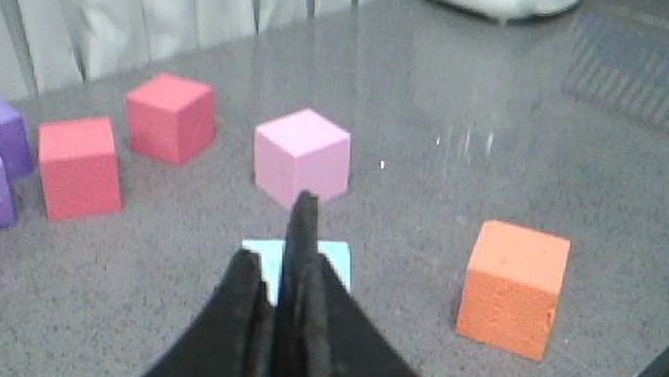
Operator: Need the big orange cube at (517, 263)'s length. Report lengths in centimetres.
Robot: 8.5 centimetres
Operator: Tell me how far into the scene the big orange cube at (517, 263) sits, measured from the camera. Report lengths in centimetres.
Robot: 48.6 centimetres
